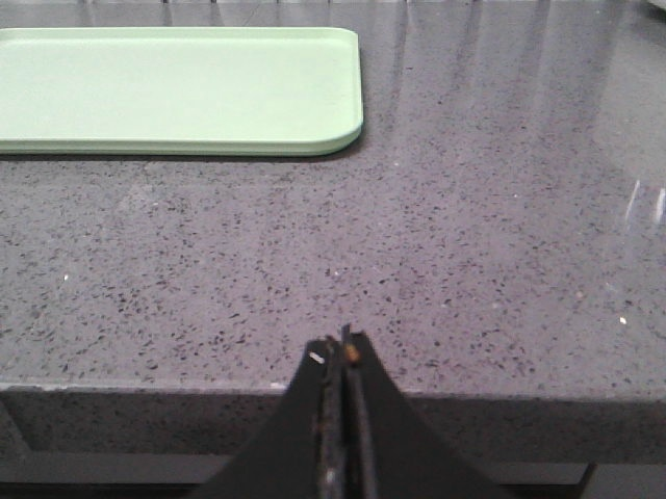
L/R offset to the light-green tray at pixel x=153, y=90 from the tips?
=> Left by 0.139 metres
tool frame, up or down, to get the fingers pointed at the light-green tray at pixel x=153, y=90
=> Up
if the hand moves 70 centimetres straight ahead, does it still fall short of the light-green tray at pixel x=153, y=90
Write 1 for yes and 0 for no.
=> 0
